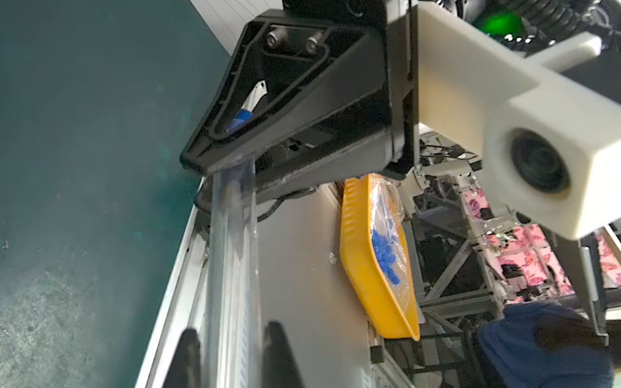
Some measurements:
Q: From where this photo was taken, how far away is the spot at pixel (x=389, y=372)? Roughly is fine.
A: Around 0.88 metres
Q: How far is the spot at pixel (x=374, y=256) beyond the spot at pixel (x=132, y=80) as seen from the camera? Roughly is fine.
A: Around 0.38 metres
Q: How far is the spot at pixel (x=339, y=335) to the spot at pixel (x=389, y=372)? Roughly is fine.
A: Around 0.17 metres
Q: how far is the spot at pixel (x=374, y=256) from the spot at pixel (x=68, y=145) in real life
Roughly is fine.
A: Around 0.60 metres
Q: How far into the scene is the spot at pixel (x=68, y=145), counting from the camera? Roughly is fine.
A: Around 0.35 metres
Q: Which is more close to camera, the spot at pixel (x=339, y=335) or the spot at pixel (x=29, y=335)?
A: The spot at pixel (x=29, y=335)
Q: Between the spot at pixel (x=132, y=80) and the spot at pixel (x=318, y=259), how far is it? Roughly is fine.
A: Around 0.46 metres
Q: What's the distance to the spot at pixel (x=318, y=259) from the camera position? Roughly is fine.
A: Around 0.79 metres
